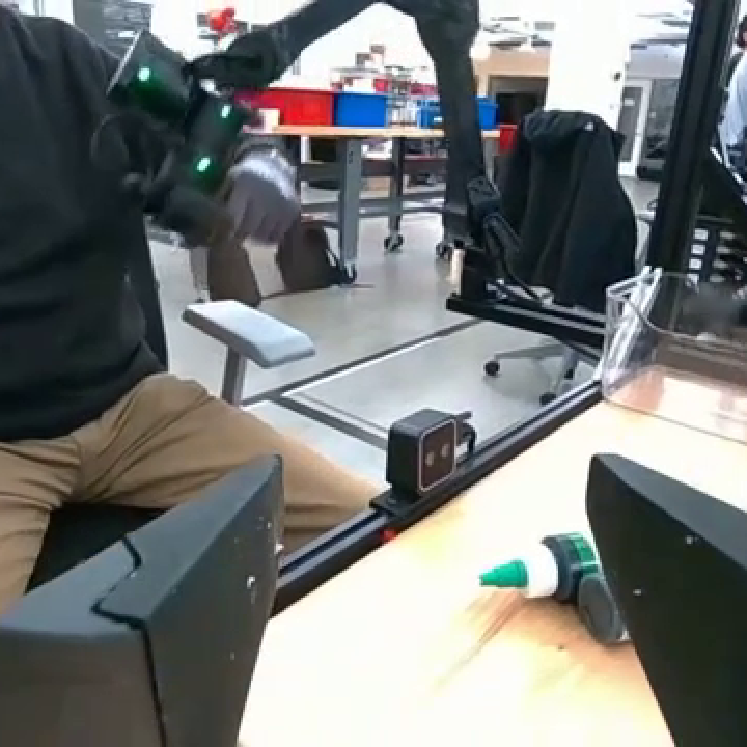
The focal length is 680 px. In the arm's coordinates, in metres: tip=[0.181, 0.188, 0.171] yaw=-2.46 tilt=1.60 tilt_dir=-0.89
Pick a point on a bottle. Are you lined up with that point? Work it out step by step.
Bottle: pixel (546, 571)
Going straight down, the gripper lands: below the image
Gap right in the image ≈ 0.082 m
Gap up in the image ≈ 0.200 m
Image right, in the arm's axes = (cos(yaw), sin(yaw)) = (cos(-2.46), sin(-2.46)) = (-0.777, -0.630)
Image up, in the arm's axes = (-sin(yaw), cos(yaw)) = (0.630, -0.777)
Move = gap right × image right + gap up × image up = 0.082 × (-0.777, -0.630) + 0.200 × (0.630, -0.777) = (0.062, -0.207) m
Target = tip + move = (0.181, 0.188) + (0.062, -0.207) = (0.243, -0.019) m
Length of the move = √(0.062² + (-0.207)²) = 0.216 m
Lined up (within 0.02 m)? 0.216 ≥ 0.02, so no
